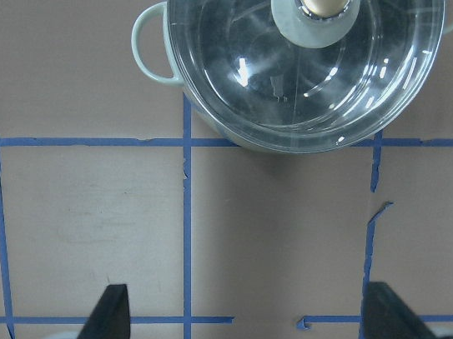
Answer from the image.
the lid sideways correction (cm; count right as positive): +7.7
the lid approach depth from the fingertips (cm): 30.5
